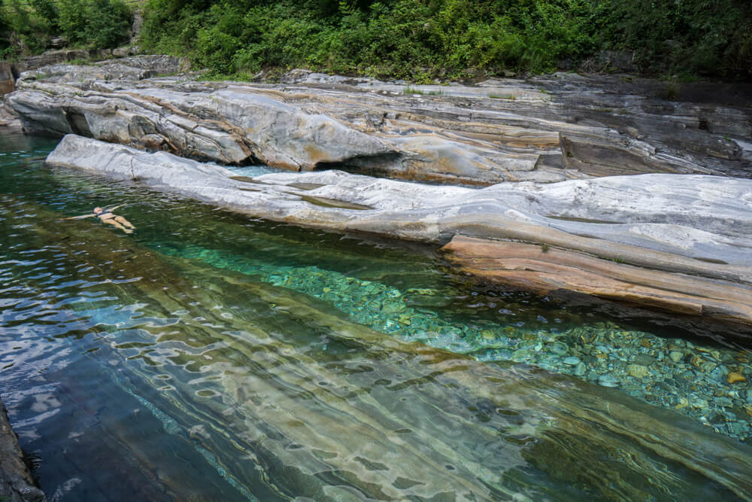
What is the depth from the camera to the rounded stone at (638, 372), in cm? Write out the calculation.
Opposite edges: (626, 369), (648, 373)
Physical size across the view ~ 19.3 cm
Size in the image = sqrt((648 - 626)**2 + (373 - 369)**2) = 22 px
Focal length ~ 420 px
Depth = focal length * physical size / size in the image = 420 * 19.3 / 22 = 368.5 cm
